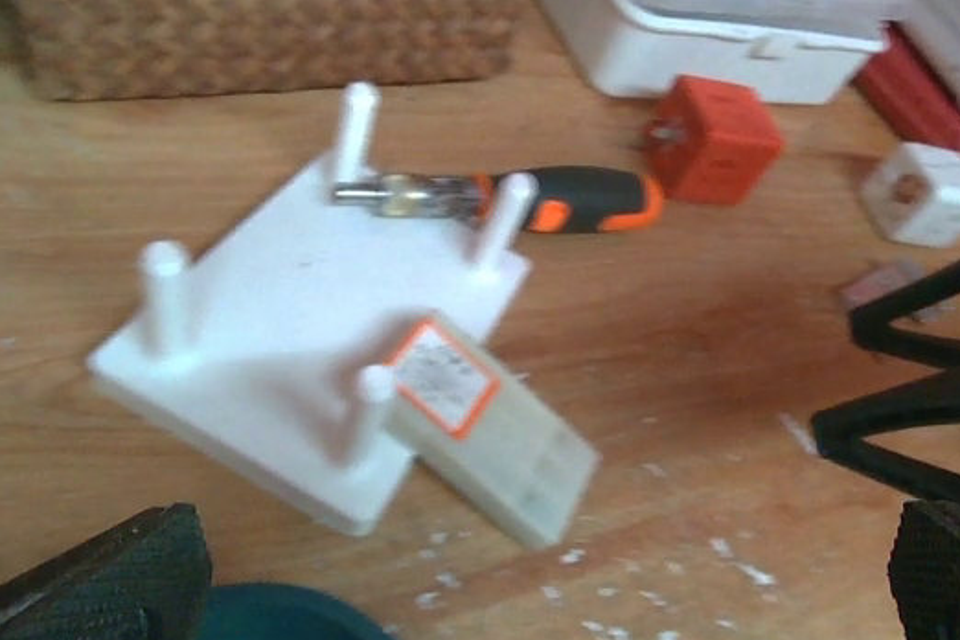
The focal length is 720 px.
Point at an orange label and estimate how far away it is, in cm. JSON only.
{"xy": [442, 374], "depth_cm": 28.5}
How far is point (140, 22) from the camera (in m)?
0.33
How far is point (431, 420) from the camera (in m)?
0.27
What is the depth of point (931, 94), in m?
0.63
